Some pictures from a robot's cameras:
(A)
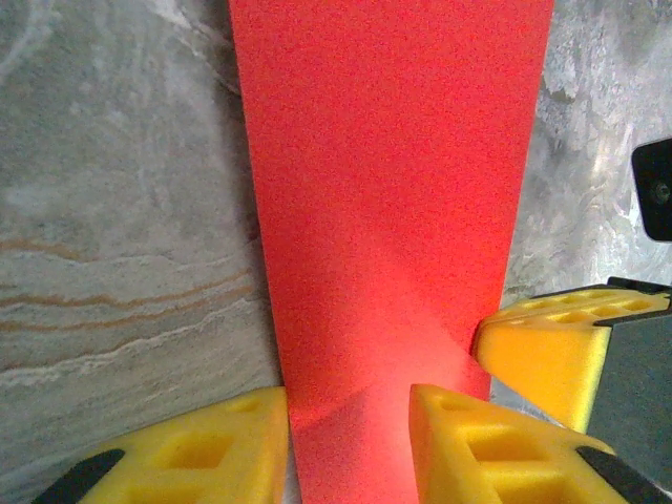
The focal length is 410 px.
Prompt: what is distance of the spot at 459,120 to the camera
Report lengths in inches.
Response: 4.2

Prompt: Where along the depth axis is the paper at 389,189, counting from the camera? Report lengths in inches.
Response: 3.8

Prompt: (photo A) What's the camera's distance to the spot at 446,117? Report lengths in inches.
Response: 4.0

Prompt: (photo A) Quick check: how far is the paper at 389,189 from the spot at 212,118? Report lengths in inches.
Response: 1.7

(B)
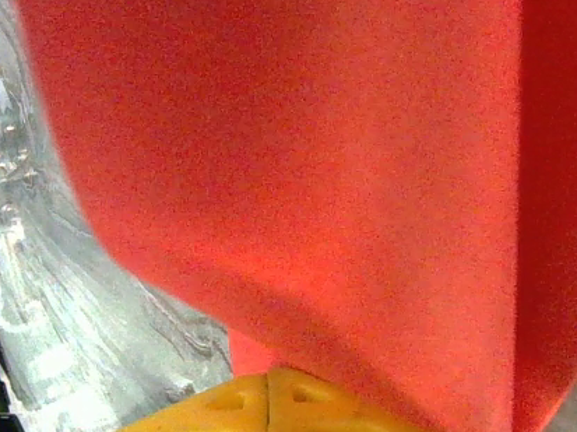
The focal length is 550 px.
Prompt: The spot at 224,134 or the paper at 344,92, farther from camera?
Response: spot at 224,134

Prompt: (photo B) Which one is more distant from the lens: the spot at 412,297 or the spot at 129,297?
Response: spot at 129,297

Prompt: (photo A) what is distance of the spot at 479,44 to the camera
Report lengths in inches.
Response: 4.0

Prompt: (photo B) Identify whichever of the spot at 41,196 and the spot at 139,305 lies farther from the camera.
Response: spot at 41,196

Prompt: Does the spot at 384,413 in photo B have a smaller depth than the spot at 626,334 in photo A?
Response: Yes.

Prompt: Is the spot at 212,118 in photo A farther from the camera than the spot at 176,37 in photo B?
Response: No.

